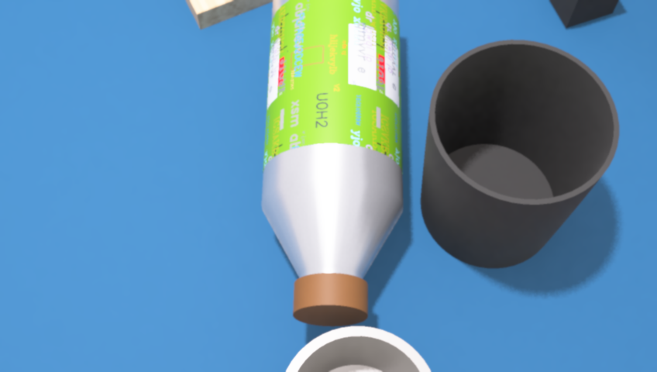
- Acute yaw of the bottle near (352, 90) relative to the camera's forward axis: 1 degree
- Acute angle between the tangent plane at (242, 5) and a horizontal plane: 90 degrees
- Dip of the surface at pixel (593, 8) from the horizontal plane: 90 degrees
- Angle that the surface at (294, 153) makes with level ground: 30 degrees
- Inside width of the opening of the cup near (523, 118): 7 centimeters
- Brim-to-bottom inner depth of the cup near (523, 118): 8 centimeters
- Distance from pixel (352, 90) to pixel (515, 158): 10 centimeters
